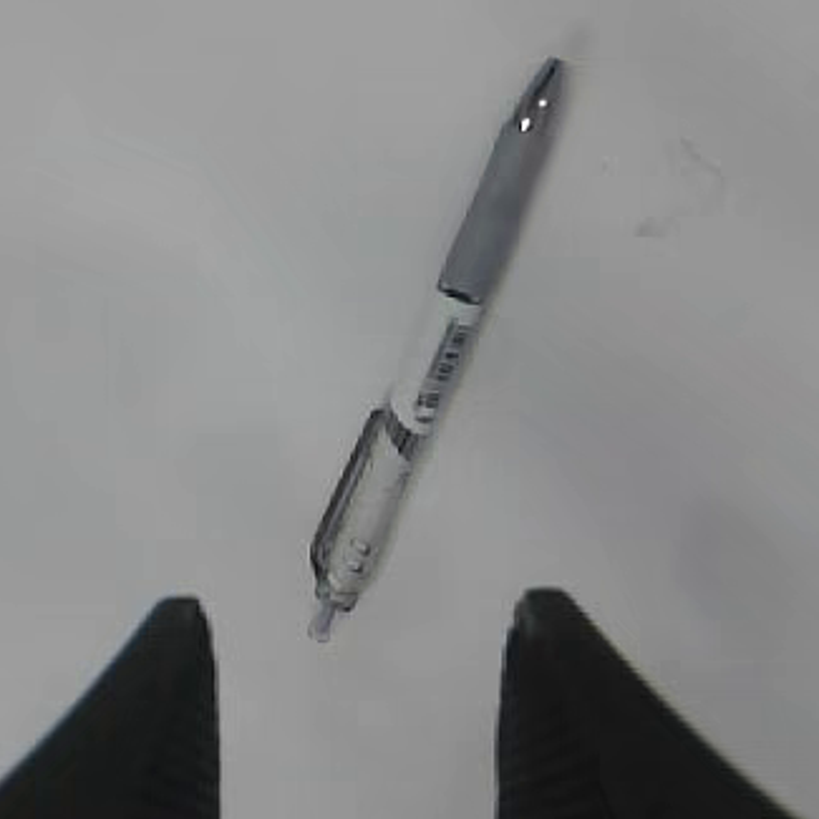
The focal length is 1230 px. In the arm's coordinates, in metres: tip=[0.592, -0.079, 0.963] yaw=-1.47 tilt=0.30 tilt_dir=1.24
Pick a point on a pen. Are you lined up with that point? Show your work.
Pen: at (427, 376)
Where the gripper would land: (543, 258)
Gap right in the picture ≈ -0.025 m
Gap up in the picture ≈ -0.027 m
Picture right, in the arm's axes = (cos(yaw), sin(yaw)) = (cos(-1.47), sin(-1.47)) = (0.101, -0.995)
Picture up, in the arm's axes = (-sin(yaw), cos(yaw)) = (0.995, 0.101)
Move = gap right * picture right + gap up * picture up = -0.025 * (0.101, -0.995) + (-0.027) * (0.995, 0.101) = (-0.029, 0.022) m
Target = tip + move = (0.592, -0.079) + (-0.029, 0.022) = (0.563, -0.057) m
Length of the move = sqrt((-0.029)^2 + 0.022^2) = 0.036 m
Lined up (within 0.02 m)? 0.036 >= 0.02, so no
